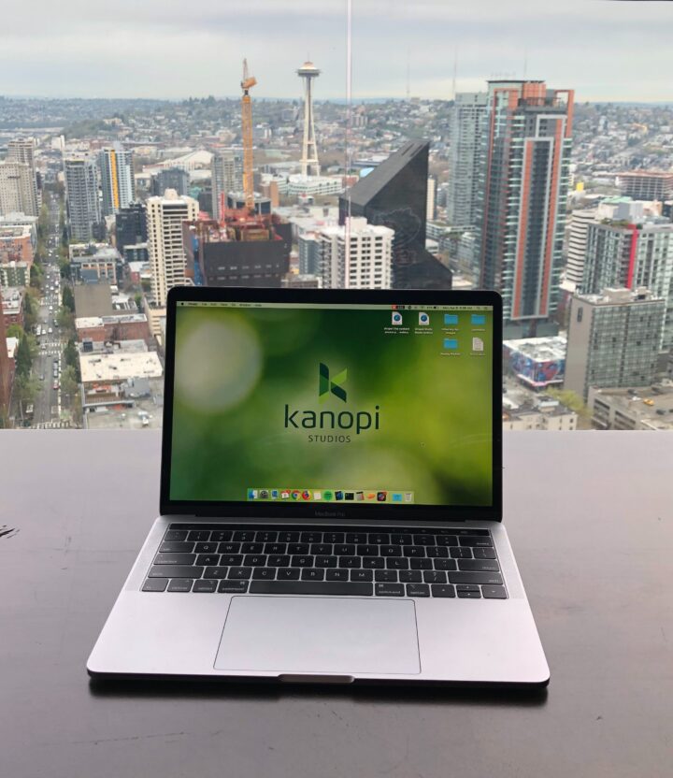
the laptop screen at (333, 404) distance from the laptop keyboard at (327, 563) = 14 cm
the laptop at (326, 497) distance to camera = 99 cm
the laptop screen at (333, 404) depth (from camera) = 100 cm
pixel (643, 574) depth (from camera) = 94 cm
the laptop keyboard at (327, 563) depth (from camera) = 92 cm
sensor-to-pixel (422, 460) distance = 99 cm
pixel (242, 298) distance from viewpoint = 101 cm
